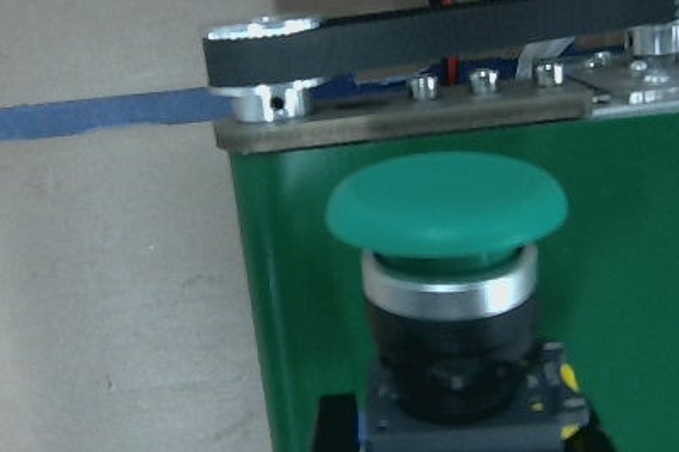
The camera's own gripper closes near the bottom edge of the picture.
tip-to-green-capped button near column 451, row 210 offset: 2 mm left, then 51 mm up, then 22 mm back
